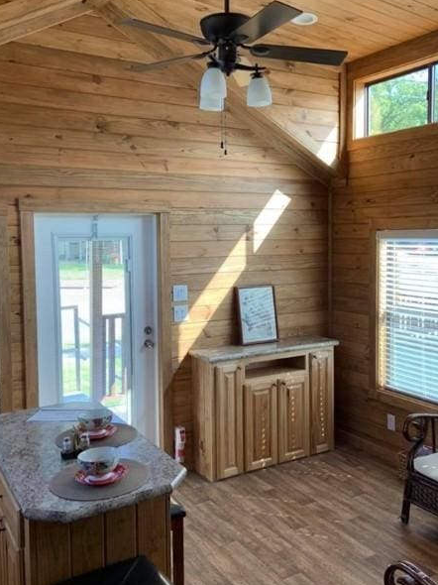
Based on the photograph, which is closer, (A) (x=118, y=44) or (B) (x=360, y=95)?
(A) (x=118, y=44)

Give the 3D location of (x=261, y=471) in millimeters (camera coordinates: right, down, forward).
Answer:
(325, 1374, 4382)

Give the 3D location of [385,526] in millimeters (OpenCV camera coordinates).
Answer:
(1049, 1464, 3567)

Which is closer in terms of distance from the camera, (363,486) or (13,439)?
(13,439)

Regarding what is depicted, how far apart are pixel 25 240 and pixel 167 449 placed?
74.1 inches

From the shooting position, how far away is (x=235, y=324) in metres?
4.60

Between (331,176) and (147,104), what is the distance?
1.73 metres

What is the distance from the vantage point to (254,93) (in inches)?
96.2

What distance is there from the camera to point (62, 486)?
204cm

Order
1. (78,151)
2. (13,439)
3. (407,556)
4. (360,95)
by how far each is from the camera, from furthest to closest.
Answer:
(360,95)
(78,151)
(407,556)
(13,439)

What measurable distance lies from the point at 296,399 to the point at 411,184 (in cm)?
188

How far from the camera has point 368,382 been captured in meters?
4.71

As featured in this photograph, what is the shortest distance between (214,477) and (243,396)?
2.06 feet

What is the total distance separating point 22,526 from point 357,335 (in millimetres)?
3376

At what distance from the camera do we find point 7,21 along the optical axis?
3.17 metres

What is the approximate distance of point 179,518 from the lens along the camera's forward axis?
7.91 ft

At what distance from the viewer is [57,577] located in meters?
2.00

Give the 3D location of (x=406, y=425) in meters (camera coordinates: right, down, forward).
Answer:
(1.22, 0.86, 3.66)

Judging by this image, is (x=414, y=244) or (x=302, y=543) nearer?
(x=302, y=543)

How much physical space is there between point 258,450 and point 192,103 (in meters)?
2.70

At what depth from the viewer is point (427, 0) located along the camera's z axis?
3.36 metres

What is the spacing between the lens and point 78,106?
3.85 metres

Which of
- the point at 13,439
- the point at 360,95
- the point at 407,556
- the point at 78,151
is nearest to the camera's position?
the point at 13,439
